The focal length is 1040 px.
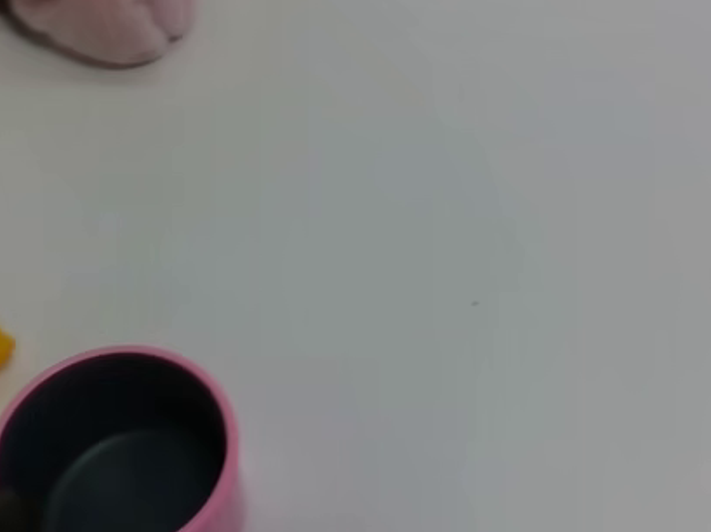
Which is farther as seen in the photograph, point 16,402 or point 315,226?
point 315,226

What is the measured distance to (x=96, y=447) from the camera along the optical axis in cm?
40.9

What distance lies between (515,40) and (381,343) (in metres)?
0.222

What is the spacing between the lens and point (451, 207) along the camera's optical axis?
1.656 ft

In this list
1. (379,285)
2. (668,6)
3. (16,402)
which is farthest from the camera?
(668,6)

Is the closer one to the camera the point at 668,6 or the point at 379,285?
the point at 379,285

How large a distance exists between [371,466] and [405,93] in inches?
8.99

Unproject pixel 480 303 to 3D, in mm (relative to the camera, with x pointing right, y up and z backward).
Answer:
(55, -17, -465)

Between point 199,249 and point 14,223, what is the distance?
92 mm

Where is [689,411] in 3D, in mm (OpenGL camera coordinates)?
(134, -59, -427)

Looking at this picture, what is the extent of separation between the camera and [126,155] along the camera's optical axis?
1.742 feet

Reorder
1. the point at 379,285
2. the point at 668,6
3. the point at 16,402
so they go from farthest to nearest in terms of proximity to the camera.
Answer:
the point at 668,6, the point at 379,285, the point at 16,402

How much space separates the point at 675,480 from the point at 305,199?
21.4 centimetres

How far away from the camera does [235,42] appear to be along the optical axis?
0.591 meters

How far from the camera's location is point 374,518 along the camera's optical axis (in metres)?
0.396

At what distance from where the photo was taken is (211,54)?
0.584 meters

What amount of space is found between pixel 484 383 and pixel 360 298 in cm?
6.9

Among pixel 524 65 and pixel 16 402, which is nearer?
pixel 16 402

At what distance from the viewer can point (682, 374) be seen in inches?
17.29

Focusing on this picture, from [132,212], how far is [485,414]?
198 millimetres

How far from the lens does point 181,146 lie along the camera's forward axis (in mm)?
536

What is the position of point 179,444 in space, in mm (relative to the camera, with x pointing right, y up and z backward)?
(-70, -71, -411)

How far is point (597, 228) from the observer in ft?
1.622
